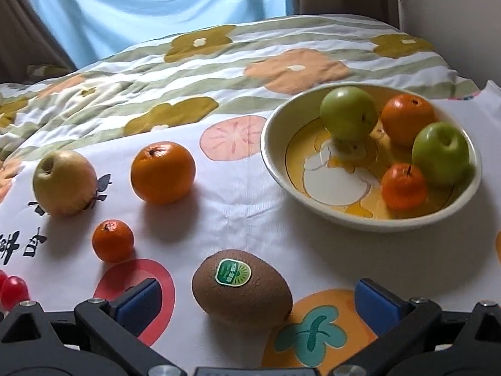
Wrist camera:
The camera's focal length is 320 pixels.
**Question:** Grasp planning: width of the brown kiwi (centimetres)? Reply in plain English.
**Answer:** 6.3 cm, roughly.

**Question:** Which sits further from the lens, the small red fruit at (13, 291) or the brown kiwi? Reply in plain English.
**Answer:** The small red fruit lies farther out.

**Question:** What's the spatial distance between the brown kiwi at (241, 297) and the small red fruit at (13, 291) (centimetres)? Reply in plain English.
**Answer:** Just about 21.4 cm.

